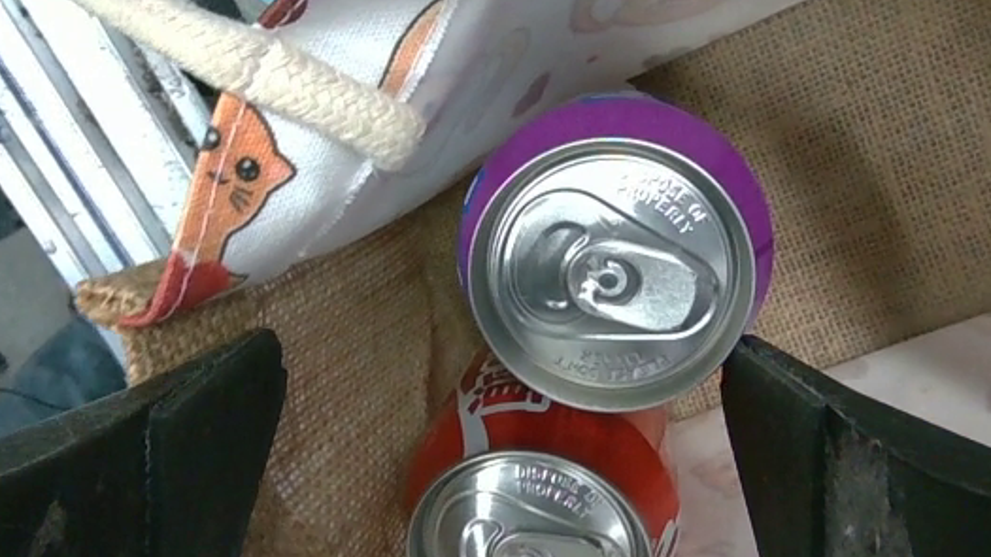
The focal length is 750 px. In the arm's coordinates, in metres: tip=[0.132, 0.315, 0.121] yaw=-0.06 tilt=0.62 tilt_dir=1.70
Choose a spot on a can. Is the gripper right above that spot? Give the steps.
Can: pixel (618, 250)
Going straight down, the gripper lands at: (514, 337)
Offset right in the image ~ 0.021 m
Offset up in the image ~ 0.019 m
Image right, in the arm's axes = (cos(yaw), sin(yaw)) = (cos(-0.06), sin(-0.06)) = (0.998, -0.060)
Image up, in the arm's axes = (-sin(yaw), cos(yaw)) = (0.060, 0.998)
Move = offset right * image right + offset up * image up = 0.021 * (0.998, -0.060) + 0.019 * (0.060, 0.998) = (0.022, 0.018) m
Target = tip + move = (0.132, 0.315) + (0.022, 0.018) = (0.154, 0.333) m
Distance to move = sqrt(0.022**2 + 0.018**2) = 0.028 m
Lined up (within 0.02 m)? 0.028 >= 0.02, so no
